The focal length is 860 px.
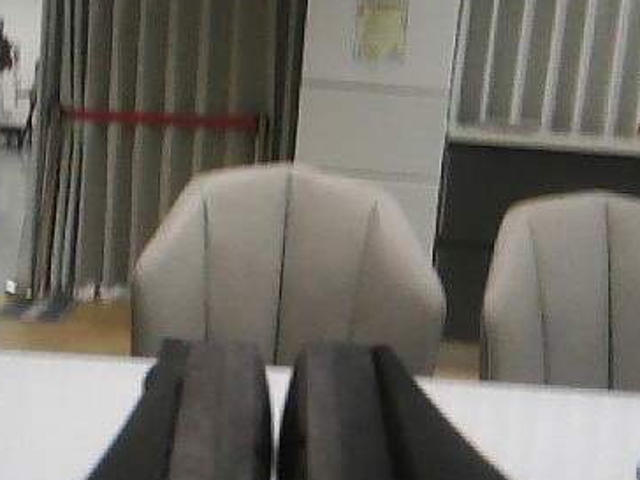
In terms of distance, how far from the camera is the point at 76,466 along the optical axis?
25.66 inches

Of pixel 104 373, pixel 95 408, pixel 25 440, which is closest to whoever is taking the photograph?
pixel 25 440

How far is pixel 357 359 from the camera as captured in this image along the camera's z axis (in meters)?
0.113

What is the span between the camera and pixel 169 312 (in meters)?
1.295

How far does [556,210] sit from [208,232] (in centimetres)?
57.1

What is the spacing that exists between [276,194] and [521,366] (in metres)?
0.471

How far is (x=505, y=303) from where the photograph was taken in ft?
4.291

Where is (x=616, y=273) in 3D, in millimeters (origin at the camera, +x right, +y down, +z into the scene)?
(482, 53, 1435)

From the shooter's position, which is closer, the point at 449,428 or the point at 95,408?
the point at 449,428

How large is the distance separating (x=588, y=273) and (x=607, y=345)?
119 millimetres

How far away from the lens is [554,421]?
2.810 feet

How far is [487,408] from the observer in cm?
87.2

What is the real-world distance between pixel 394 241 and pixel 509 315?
20.8 cm

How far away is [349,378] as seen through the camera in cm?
10.9

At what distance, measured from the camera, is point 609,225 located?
145.3cm

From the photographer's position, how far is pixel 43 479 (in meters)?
0.628

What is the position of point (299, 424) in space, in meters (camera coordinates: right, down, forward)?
(-0.002, 0.021, 0.102)

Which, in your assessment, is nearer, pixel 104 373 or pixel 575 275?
pixel 104 373

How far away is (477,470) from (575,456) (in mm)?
739

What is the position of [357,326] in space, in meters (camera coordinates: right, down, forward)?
(0.059, 0.136, 1.375)

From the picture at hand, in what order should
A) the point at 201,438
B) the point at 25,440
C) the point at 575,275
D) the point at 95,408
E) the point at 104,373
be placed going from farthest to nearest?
the point at 575,275
the point at 104,373
the point at 95,408
the point at 25,440
the point at 201,438

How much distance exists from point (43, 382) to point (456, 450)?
768 millimetres
